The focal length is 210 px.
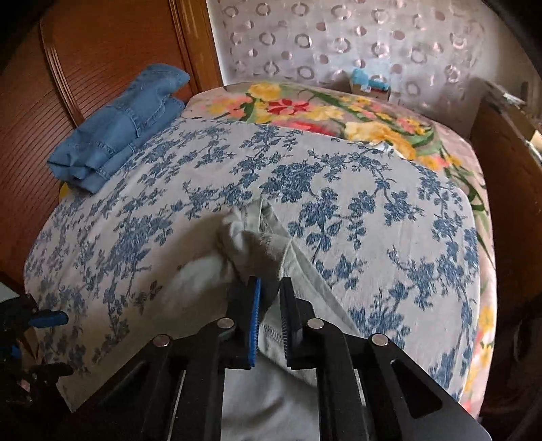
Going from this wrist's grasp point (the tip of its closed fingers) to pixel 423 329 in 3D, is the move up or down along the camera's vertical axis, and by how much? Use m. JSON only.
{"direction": "down", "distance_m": 0.035}

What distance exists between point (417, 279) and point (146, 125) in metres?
0.412

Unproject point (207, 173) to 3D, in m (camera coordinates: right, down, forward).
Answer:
(-0.071, -0.074, 0.244)

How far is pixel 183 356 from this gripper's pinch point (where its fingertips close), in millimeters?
73

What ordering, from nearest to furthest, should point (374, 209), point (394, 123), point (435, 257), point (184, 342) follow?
point (184, 342), point (435, 257), point (374, 209), point (394, 123)

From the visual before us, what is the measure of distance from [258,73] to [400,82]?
124.2cm

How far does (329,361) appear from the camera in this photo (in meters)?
0.057

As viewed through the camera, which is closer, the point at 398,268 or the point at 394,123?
the point at 398,268

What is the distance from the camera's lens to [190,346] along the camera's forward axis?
6.8 centimetres

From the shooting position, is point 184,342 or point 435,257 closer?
point 184,342

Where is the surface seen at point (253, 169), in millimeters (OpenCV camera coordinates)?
(-16, -76, 238)

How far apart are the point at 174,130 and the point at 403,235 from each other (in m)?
0.381

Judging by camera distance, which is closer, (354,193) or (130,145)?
(354,193)

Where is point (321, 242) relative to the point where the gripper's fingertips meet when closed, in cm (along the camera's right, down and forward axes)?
(4.4, -3.1, 4.7)

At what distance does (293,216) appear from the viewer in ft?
0.637

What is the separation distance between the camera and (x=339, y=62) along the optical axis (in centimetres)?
123.0

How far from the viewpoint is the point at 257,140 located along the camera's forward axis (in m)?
0.271

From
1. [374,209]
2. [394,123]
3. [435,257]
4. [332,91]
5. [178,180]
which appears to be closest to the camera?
[435,257]

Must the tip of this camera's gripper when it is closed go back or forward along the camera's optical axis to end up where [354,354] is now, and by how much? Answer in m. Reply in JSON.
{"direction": "back", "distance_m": 0.064}

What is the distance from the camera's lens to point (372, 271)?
0.156 metres

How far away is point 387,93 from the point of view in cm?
114.3

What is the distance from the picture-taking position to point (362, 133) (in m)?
0.659

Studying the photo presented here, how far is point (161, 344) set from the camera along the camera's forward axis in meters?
0.064

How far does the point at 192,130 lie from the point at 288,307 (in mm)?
336

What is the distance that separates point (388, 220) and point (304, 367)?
165 millimetres

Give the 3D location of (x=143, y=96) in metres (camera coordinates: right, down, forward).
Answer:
(-0.188, -0.212, 0.239)

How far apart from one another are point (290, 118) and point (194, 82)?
692mm
